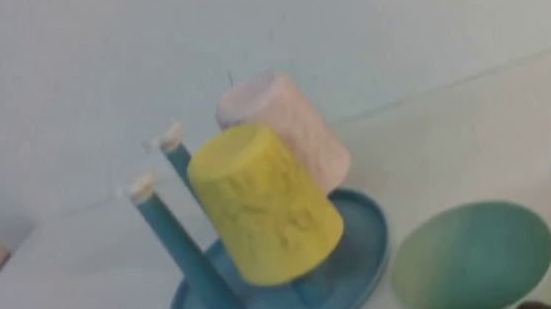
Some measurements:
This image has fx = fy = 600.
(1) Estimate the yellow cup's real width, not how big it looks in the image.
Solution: 6.5 cm
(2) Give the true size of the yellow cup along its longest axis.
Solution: 10.0 cm
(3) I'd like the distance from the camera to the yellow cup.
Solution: 35.6 cm
